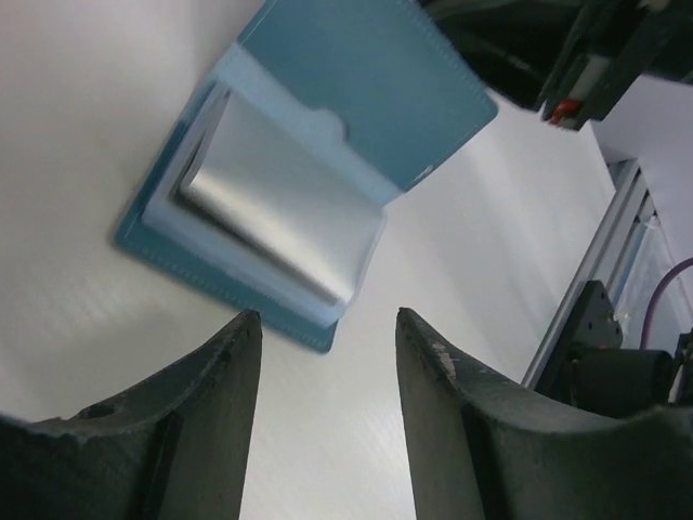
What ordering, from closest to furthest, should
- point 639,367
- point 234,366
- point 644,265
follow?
1. point 234,366
2. point 639,367
3. point 644,265

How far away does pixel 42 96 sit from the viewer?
0.504ft

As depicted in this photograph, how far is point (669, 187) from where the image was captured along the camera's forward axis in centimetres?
53.5

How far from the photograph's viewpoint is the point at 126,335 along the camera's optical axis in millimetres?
163

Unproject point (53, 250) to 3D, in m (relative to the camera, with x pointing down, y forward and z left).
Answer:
(-0.003, 0.151, 0.097)

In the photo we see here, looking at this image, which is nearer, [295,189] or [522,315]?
[295,189]

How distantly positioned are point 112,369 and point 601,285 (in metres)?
0.392

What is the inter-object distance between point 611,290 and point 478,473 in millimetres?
438

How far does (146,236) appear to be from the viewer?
169mm

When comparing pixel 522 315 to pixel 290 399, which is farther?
pixel 522 315

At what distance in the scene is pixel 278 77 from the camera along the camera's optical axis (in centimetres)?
19.6

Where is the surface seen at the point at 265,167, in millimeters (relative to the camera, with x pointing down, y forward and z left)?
(-38, 194, 34)

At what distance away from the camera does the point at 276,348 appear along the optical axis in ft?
0.665

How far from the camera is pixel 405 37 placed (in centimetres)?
18.8

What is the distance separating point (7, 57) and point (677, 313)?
2.168 ft

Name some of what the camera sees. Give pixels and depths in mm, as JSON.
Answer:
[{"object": "silvery pocket", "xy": [284, 206], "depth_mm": 196}]

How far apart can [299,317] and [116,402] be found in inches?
5.23

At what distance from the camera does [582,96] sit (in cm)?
18.8
